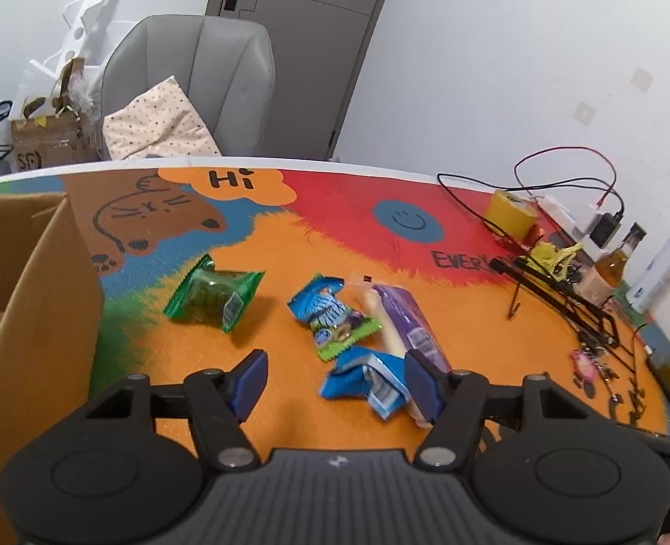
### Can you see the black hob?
No

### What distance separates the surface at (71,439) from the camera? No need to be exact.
0.05 metres

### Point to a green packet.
(213,295)

